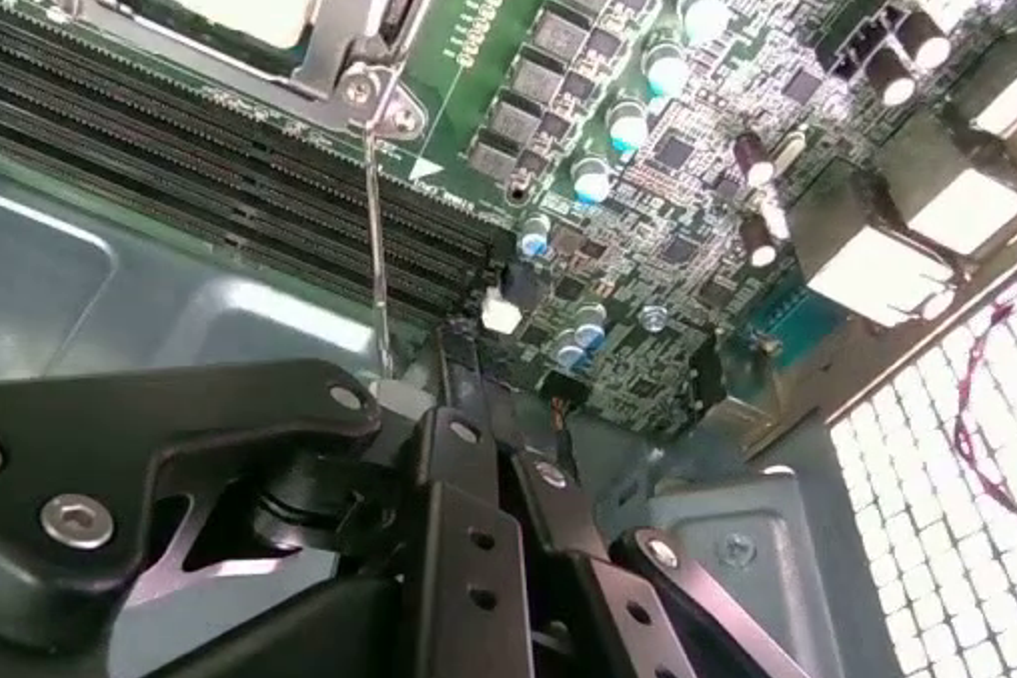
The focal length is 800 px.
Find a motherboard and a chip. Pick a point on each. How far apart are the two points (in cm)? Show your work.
Motherboard: at (619, 131), depth ≈ 17.0 cm
Chip: at (561, 35), depth ≈ 15.9 cm
Difference across the image ≈ 2.1 cm
Depth difference = 17.0 − 15.9 = 1.1 cm
Straight-line distance = √(difference across the image² + depth difference²) = √(2.1² + 1.1²) = 2.4 cm
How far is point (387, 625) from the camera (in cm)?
8.2
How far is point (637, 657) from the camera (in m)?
0.083
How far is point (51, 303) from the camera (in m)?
0.197
